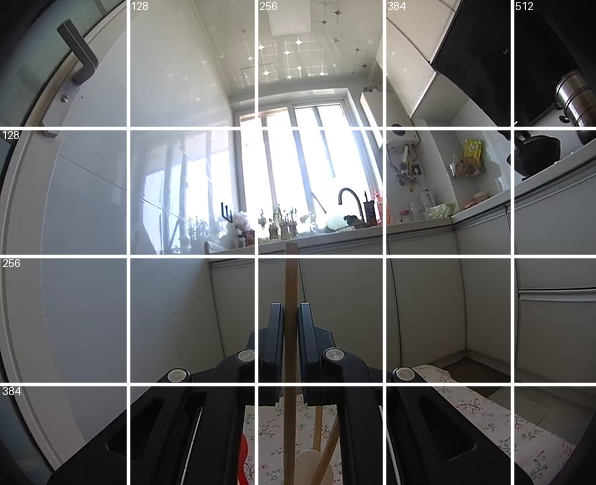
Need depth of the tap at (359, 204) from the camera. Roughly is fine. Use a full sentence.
From the lens, the tap at (359, 204) is about 1.4 m away.
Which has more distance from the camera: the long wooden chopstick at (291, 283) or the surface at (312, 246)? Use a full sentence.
When the surface at (312, 246) and the long wooden chopstick at (291, 283) are compared by camera distance, the farther is the surface at (312, 246).
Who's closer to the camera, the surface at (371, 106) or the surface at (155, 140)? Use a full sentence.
Out of the surface at (371, 106) and the surface at (155, 140), closest to the camera is the surface at (155, 140).
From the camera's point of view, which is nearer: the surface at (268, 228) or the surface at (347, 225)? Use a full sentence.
Of the surface at (268, 228) and the surface at (347, 225), nearest the camera position is the surface at (347, 225).
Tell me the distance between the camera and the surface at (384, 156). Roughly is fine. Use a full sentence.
The distance between the lens and the surface at (384, 156) is 1.6 m.
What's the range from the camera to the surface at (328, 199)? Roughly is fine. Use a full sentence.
Seen from the camera, the surface at (328, 199) lies at a depth of 1.7 m.
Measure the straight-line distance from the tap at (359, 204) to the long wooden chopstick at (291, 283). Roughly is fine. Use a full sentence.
The actual distance between the tap at (359, 204) and the long wooden chopstick at (291, 283) is close to 1.4 m.
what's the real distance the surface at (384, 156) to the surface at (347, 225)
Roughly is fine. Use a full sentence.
The actual distance between the surface at (384, 156) and the surface at (347, 225) is close to 0.7 m.
